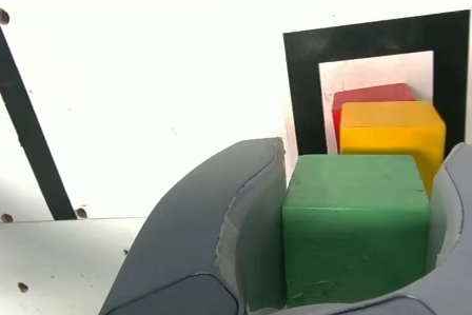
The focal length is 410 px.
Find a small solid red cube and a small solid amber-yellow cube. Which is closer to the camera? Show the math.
Small solid red cube: pixel (395, 91), depth ~ 22.2 cm
Small solid amber-yellow cube: pixel (409, 128), depth ~ 15.6 cm
Comparison: 15.6 < 22.2
Answer: small solid amber-yellow cube
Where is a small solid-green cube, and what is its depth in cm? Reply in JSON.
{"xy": [355, 211], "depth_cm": 11.2}
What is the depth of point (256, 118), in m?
0.249
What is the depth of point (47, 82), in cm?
25.9
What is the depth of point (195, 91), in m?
0.247
